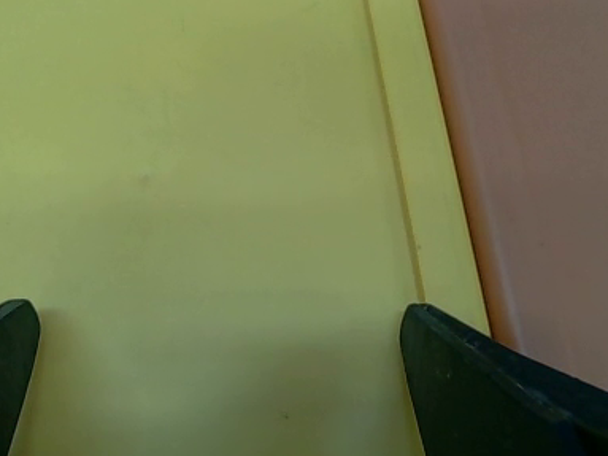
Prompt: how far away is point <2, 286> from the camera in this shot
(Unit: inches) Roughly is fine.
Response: approx. 6 inches

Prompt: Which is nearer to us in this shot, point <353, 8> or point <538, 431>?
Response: point <538, 431>

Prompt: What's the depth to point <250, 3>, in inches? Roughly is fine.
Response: approx. 7 inches

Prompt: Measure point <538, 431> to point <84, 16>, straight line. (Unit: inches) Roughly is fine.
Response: approx. 6 inches

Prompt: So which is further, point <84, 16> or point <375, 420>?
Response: point <84, 16>

